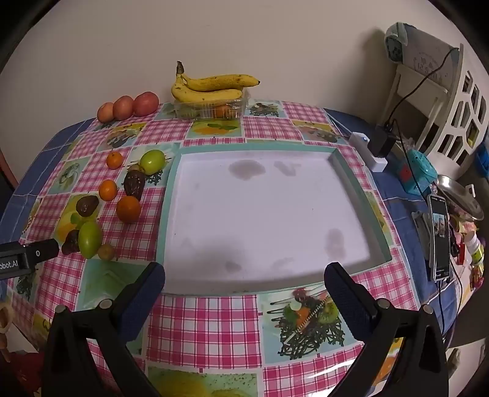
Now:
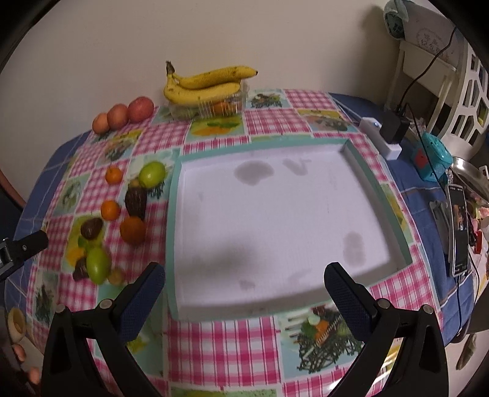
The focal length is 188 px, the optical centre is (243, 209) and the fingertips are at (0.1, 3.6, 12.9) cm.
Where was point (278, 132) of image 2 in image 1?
[273, 138]
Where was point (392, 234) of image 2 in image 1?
[373, 235]
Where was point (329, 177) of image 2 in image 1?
[316, 180]
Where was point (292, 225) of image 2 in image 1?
[279, 218]
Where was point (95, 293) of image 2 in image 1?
[82, 267]
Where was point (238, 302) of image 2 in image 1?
[223, 282]
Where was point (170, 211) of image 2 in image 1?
[167, 196]
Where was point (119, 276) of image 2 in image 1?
[109, 250]
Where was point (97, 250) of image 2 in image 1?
[89, 226]
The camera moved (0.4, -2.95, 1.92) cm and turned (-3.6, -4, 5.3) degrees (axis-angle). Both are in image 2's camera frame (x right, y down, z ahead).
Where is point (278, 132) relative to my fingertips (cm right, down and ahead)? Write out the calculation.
Match in image 1: (273, 138)
Lens distortion: small
Corrected for the turn = (273, 138) rotated by (3.6, 4, -5.3) degrees = (280, 120)
Disparity in y = 120 - 132 = -12 px
Pixels from centre = 120 - 209 = -89 px
Depth = (focal length × move down - pixels from centre × move ahead) / disparity = (188 × (-2.95) - (-89) × 1.92) / (-12) = (-554.6 - (-170.88)) / (-12) = -383.72 / (-12) = 32.0 cm
Right of the camera ≈ 6.4 cm
Down from the camera ≈ -14.1 cm
From the fingertips = (right, down, depth) - fingertips = (6.4, -14.1, 32.0) - (0.1, 3.6, 12.9) = (6.3, -17.7, 19.1) cm
Is that point where the fingertips would close? no
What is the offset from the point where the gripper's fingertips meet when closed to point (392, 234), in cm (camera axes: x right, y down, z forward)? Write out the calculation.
Match in image 1: (373, 235)
Lens distortion: too large to triangulate
Estimated depth ≈ 19.5 cm
Right of the camera ≈ 20.4 cm
Down from the camera ≈ 3.3 cm
From the fingertips = (right, down, depth) - fingertips = (20.4, 3.3, 19.5) - (0.1, 3.6, 12.9) = (20.3, -0.3, 6.6) cm
Is that point where the fingertips would close? no
